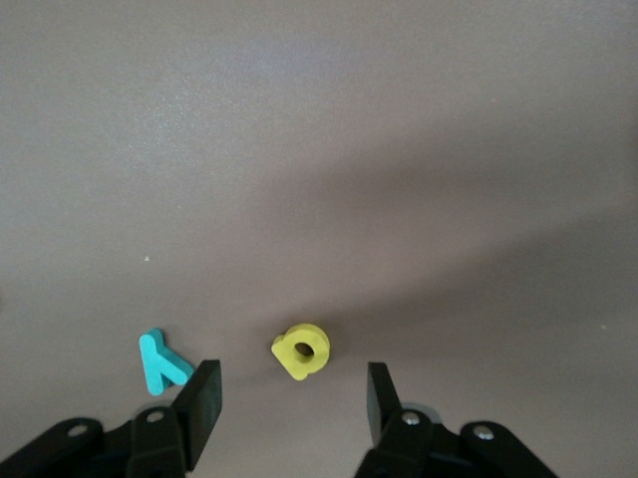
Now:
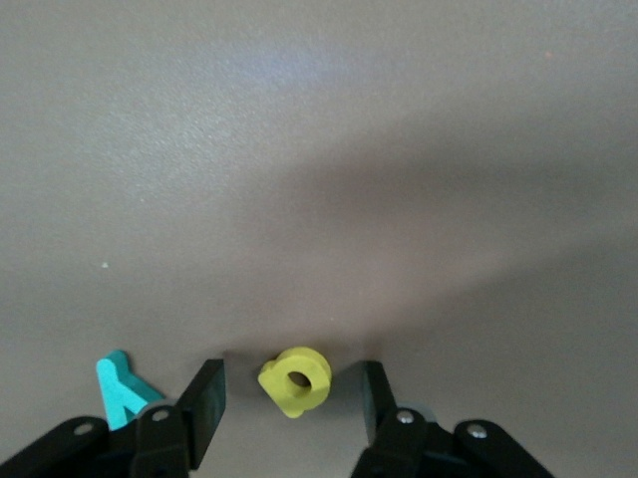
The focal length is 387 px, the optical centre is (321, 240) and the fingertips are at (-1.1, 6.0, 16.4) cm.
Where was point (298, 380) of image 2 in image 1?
[303, 349]
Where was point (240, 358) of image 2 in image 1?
[256, 333]
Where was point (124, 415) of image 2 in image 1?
[161, 381]
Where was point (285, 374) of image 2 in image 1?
[293, 345]
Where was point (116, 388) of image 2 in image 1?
[154, 358]
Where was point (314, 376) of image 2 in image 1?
[316, 346]
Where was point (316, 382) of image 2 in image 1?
[318, 351]
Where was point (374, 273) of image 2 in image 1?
[367, 263]
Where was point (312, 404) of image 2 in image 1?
[314, 369]
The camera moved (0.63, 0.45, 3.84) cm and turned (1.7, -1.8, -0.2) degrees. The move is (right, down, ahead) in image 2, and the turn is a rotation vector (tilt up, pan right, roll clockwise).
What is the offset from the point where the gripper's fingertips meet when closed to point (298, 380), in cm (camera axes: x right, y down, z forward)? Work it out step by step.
Match in image 1: (303, 349)
Lens distortion: small
Without the rotation = (303, 349) rotated by (-1.7, 1.8, 0.2) degrees = (315, 361)
Shift in y = 361 - 380 = -19 px
Pixels from centre = 361 - 240 = 121 px
Depth = (focal length · move down - pixels from centre · move ahead) / shift = (387 · 0.45 - 121 · 3.84) / (-19) = (174.15 - 464.64) / (-19) = -290.49 / (-19) = 15.3 cm
Right of the camera = (x - centre x) · depth / focal length = (298 - 321) · 15.3 / 387 = -0.9 cm
Down from the camera = (y - centre y) · depth / focal length = (380 - 240) · 15.3 / 387 = 5.5 cm
Offset = (right, down, depth) - fingertips = (-0.9, 5.5, 15.3) - (-1.1, 6.0, 16.4) = (0.2, -0.5, -1.1) cm
Is that point where the fingertips would close? yes
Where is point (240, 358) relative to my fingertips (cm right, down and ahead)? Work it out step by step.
Match in image 1: (256, 333)
Lens distortion: small
Without the rotation = (256, 333) rotated by (-1.7, 1.8, 0.2) degrees = (268, 345)
Shift in x = 268 - 240 = 28 px
Pixels from centre = 268 - 321 = -53 px
Depth = (focal length · move right - pixels from centre · move ahead) / shift = (387 · 0.63 - (-53) · 3.84) / 28 = (243.81 - (-203.52)) / 28 = 447.33 / 28 = 16.0 cm
Right of the camera = (x - centre x) · depth / focal length = (240 - 321) · 16.0 / 387 = -3.3 cm
Down from the camera = (y - centre y) · depth / focal length = (358 - 240) · 16.0 / 387 = 4.9 cm
Offset = (right, down, depth) - fingertips = (-3.3, 4.9, 16.0) - (-1.1, 6.0, 16.4) = (-2.2, -1.1, -0.4) cm
Is that point where the fingertips would close? maybe
